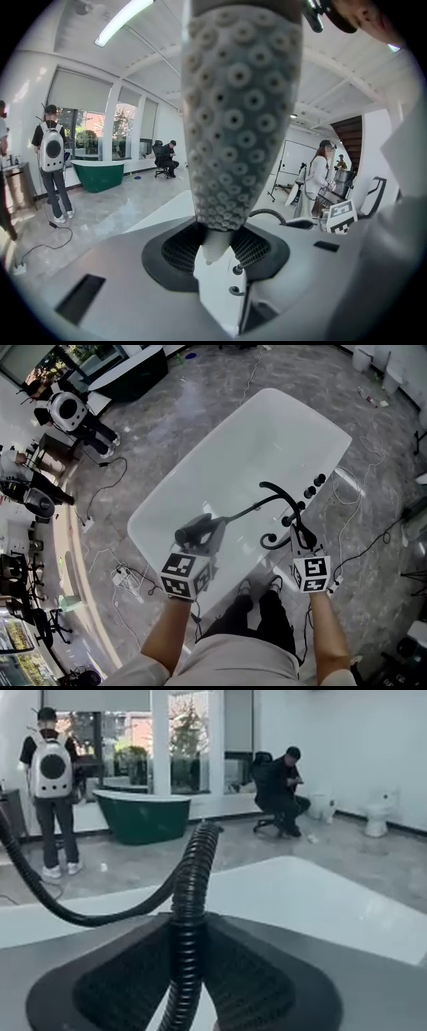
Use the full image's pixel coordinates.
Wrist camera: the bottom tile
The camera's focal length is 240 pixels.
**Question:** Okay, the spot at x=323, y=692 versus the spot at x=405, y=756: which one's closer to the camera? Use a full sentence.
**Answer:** Of the spot at x=323, y=692 and the spot at x=405, y=756, the one in front from the camera's view is the spot at x=405, y=756.

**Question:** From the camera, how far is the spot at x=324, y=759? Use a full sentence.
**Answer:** The distance from the camera to the spot at x=324, y=759 is 414 cm.

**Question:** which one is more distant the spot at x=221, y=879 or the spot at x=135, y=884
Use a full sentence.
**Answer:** When the spot at x=221, y=879 and the spot at x=135, y=884 are compared by camera distance, the farther is the spot at x=135, y=884.

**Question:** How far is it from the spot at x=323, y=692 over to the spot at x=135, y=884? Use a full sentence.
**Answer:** A straight line from the spot at x=323, y=692 to the spot at x=135, y=884 would be 464 cm long.

